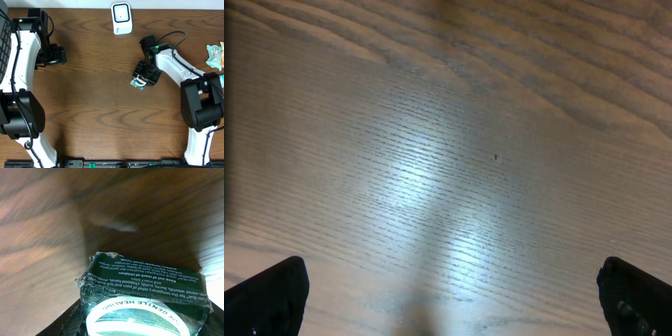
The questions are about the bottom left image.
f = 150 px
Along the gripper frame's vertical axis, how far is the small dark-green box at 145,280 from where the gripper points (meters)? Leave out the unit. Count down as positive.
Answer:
-0.03
